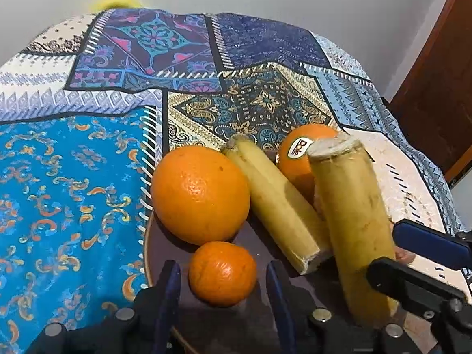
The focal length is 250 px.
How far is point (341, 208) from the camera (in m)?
0.11
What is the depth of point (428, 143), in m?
1.40
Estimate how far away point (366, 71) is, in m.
1.46
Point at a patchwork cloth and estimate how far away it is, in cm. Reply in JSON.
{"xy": [21, 194], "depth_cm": 14.4}
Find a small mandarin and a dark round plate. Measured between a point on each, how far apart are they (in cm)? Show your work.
Small mandarin: pixel (223, 273), depth ≈ 11.4 cm
Dark round plate: pixel (244, 332), depth ≈ 12.7 cm
Difference across the image ≈ 4.1 cm
Depth difference = 12.7 - 11.4 = 1.3 cm
Total distance = √(difference across the image² + depth difference²) = √(4.1² + 1.3²) = 4.3 cm
